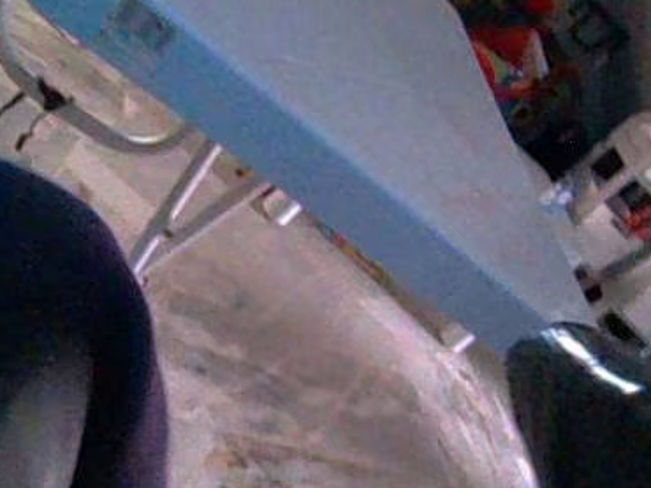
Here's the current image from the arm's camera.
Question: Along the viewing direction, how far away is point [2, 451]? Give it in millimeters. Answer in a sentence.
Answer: Point [2, 451] is at a depth of 61 mm.

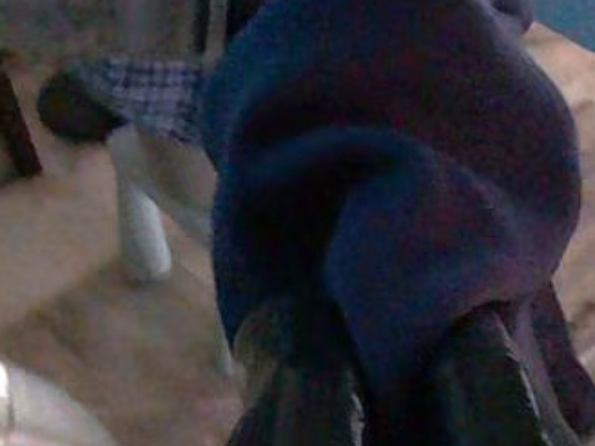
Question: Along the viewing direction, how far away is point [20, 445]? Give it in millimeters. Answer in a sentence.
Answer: Point [20, 445] is at a depth of 514 mm.

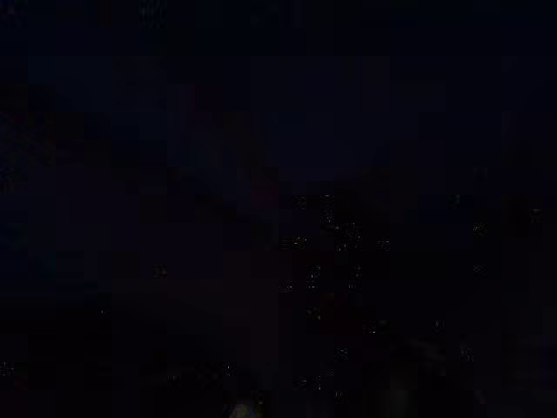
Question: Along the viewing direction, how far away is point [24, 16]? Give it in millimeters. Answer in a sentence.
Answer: Point [24, 16] is at a depth of 85 mm.

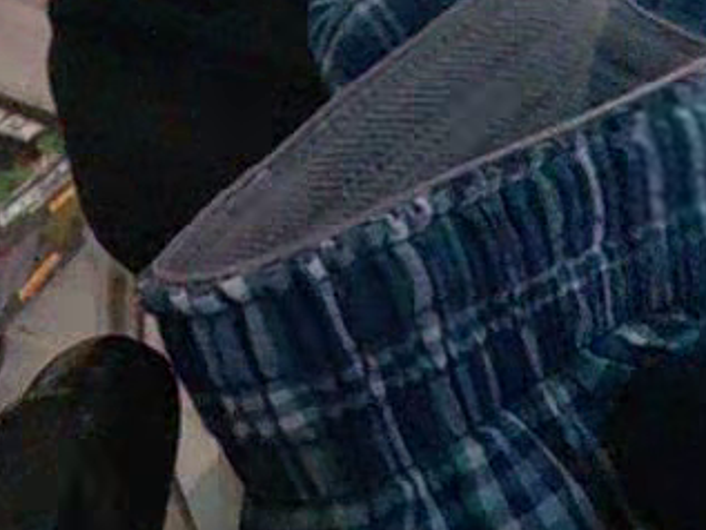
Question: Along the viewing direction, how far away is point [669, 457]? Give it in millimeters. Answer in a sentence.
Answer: Point [669, 457] is at a depth of 88 mm.

